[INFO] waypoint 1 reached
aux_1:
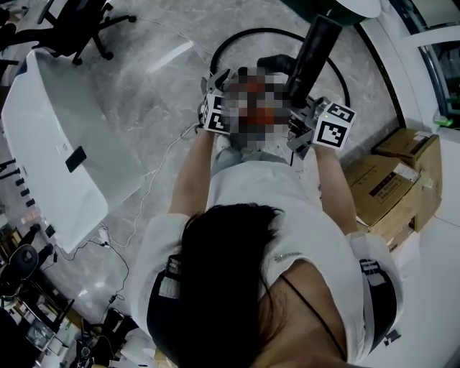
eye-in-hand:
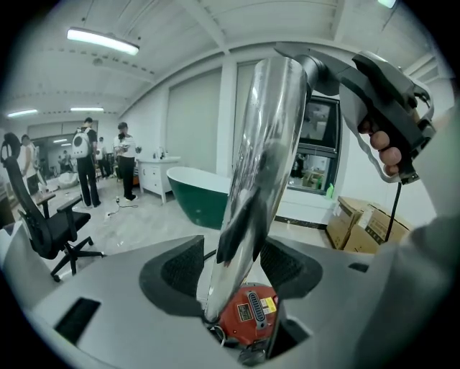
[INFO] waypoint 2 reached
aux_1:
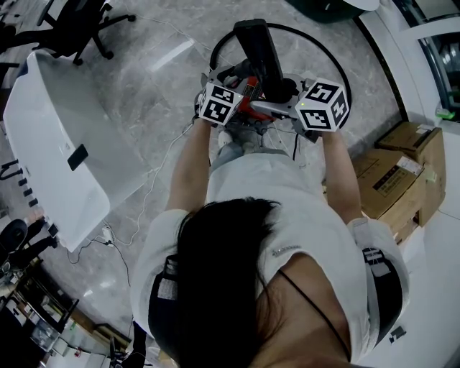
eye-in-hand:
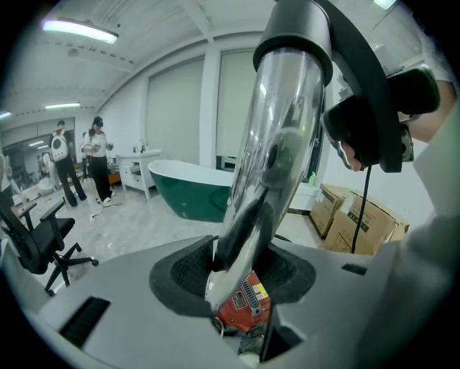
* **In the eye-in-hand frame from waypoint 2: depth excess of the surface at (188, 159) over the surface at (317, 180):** 0.45m
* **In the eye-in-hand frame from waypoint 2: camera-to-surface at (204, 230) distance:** 1.12m
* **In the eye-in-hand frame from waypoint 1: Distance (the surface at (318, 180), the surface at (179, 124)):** 2.76m
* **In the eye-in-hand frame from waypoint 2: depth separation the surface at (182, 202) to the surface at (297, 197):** 0.32m
